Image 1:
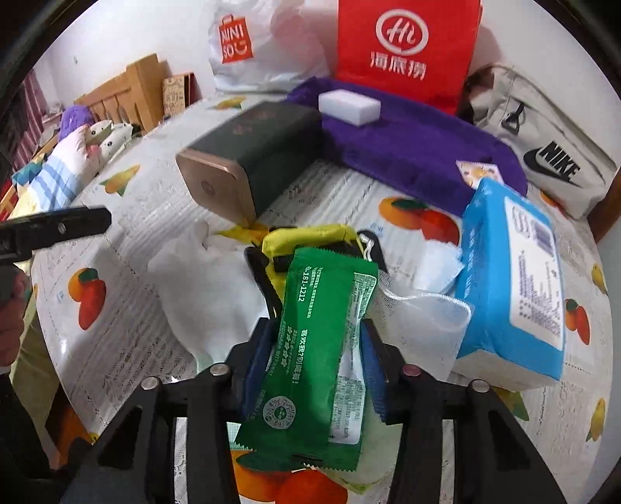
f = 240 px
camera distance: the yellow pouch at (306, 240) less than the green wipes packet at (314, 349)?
No
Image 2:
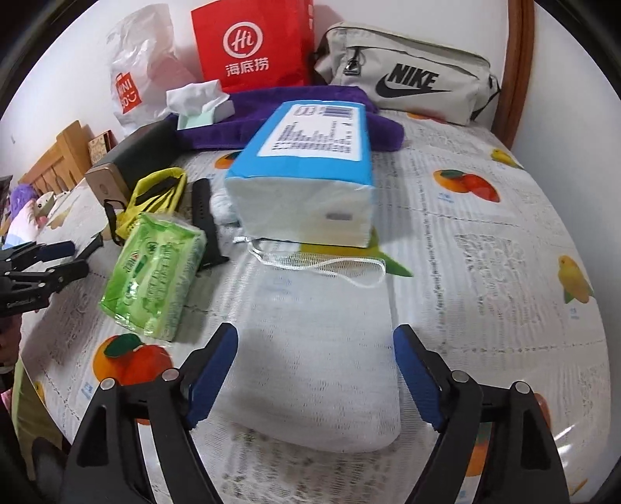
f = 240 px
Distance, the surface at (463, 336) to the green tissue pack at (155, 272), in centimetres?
18.2 cm
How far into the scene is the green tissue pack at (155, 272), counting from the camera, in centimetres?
11.4 cm
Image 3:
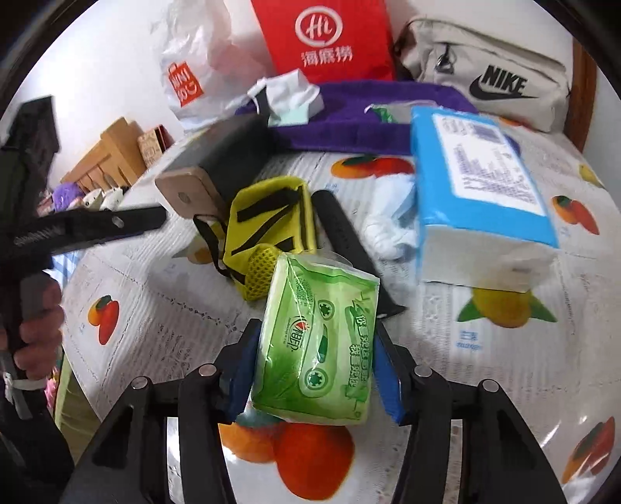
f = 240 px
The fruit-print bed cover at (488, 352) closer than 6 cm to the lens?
No
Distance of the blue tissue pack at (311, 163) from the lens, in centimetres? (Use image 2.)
12.7 cm
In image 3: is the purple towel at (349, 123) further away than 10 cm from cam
Yes
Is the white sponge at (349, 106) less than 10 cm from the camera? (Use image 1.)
No
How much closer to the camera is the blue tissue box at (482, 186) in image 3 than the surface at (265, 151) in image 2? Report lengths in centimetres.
3.3 cm
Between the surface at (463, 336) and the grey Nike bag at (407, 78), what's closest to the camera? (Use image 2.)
The surface at (463, 336)
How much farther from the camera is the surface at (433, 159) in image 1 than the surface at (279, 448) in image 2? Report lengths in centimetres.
16.8 cm
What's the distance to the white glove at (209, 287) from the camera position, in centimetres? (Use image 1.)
13.7 cm
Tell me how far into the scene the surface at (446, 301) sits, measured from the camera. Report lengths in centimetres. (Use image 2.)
13.1 cm
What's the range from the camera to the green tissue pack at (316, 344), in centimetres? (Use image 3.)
9.6 cm
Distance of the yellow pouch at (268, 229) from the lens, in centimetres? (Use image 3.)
17.4 cm
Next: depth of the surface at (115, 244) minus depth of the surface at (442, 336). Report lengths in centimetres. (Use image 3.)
13.7 cm
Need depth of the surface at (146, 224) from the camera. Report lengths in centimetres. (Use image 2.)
12.6 cm
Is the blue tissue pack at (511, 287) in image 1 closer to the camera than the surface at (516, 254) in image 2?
Yes
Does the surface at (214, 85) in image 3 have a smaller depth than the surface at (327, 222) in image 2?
No
